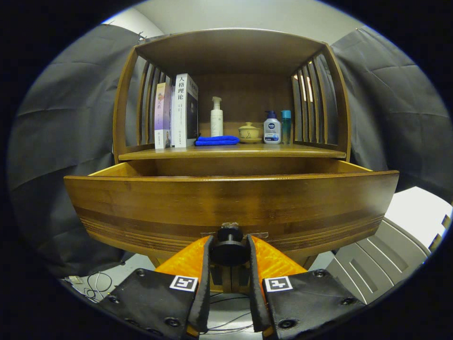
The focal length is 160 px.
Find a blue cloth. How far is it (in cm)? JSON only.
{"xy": [223, 139], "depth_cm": 46.9}
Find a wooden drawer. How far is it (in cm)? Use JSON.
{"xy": [151, 203], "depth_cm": 14.6}
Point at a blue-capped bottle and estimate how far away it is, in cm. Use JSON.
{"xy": [271, 125], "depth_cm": 51.3}
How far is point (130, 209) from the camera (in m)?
0.149
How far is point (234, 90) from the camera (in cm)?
56.4
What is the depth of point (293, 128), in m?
0.589
